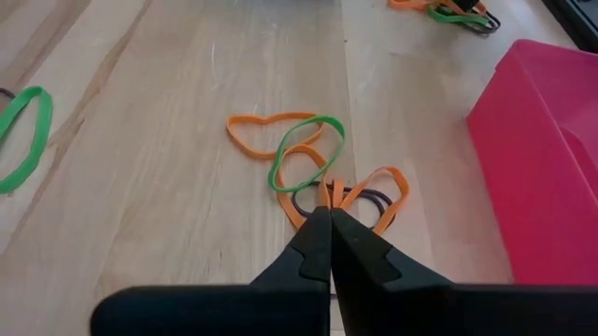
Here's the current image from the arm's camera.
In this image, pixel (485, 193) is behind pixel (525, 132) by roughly three centimetres.
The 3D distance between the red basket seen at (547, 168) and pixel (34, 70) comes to thirty-four centimetres.
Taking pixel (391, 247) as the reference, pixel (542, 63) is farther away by sixteen centimetres.
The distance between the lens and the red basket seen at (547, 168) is seventeen centimetres.
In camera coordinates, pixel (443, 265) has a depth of nineteen centimetres.
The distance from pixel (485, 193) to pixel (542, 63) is eleven centimetres.
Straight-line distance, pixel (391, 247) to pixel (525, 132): seventeen centimetres.
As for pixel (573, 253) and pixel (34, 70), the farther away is pixel (34, 70).
